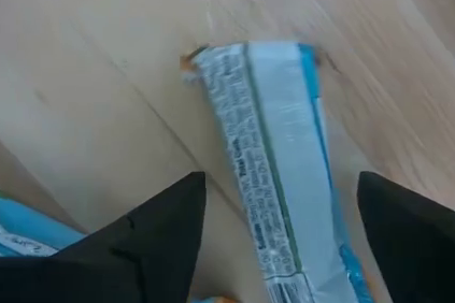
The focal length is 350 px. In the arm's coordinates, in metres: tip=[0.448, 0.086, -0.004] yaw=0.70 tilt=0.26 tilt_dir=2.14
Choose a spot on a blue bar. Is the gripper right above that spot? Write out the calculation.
Blue bar: pixel (276, 177)
Going straight down, the gripper lands at: (284, 185)
Error right in the image ≈ -0.004 m
Error up in the image ≈ 0.005 m
Image right, in the arm's axes = (cos(yaw), sin(yaw)) = (cos(0.70), sin(0.70)) = (0.765, 0.644)
Image up, in the arm's axes = (-sin(yaw), cos(yaw)) = (-0.644, 0.765)
Move = error right * image right + error up * image up = -0.004 * (0.765, 0.644) + 0.005 * (-0.644, 0.765) = (-0.006, 0.001) m
New position = tip + move = (0.448, 0.086) + (-0.006, 0.001) = (0.442, 0.087) m
Distance to move = sqrt((-0.006)^2 + 0.001^2) = 0.006 m
Lined up (within 0.02 m)? 0.006 < 0.02, so yes
